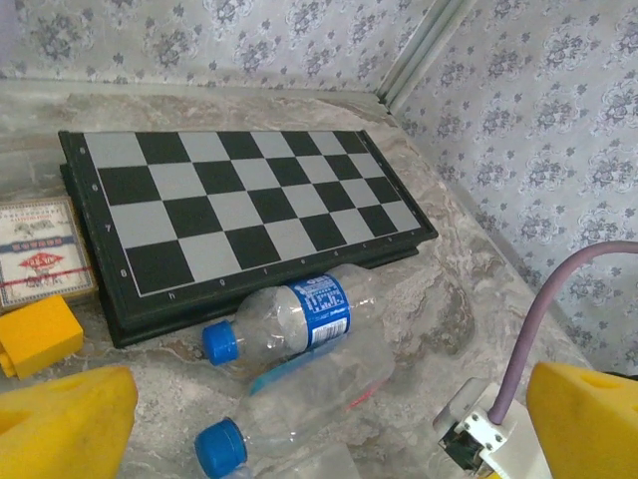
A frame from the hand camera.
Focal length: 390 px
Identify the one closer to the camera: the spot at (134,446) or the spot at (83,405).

That's the spot at (83,405).

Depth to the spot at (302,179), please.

About 16.5 in.

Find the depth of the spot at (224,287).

Close to 12.0 in.

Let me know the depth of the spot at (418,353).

Estimated at 16.0 in.

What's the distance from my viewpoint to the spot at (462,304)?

It's about 19.0 in away.

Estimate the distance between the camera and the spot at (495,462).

Somewhere near 8.2 in.

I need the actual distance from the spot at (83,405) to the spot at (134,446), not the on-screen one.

Roughly 8.6 in.

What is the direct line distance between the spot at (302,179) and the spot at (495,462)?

That's roughly 11.9 in.

